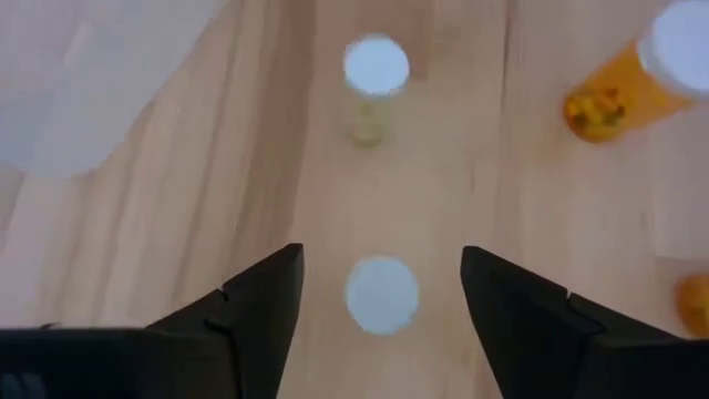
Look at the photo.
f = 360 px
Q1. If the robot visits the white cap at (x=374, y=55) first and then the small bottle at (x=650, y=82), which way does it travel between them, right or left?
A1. right

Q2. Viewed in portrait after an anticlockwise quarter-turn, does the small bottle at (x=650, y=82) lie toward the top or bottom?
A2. top

